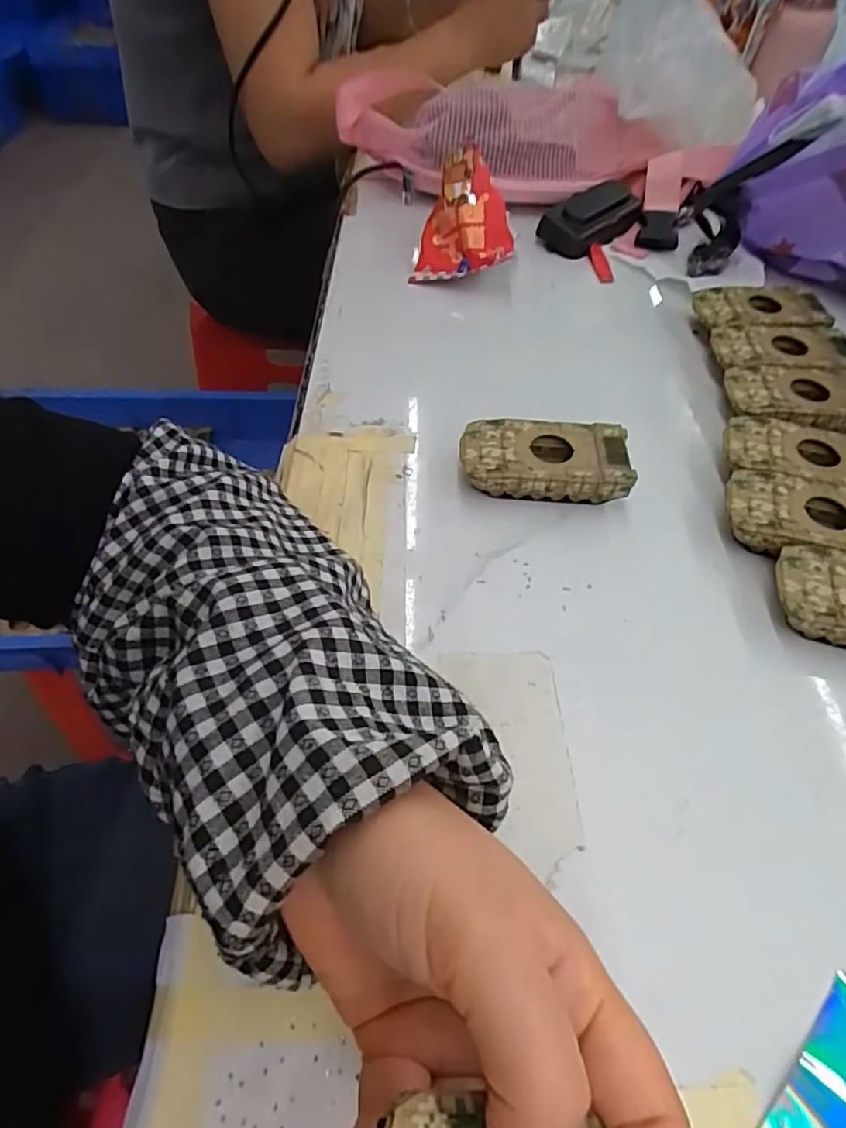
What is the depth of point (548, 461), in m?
0.344
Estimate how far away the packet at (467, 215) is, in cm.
49.3
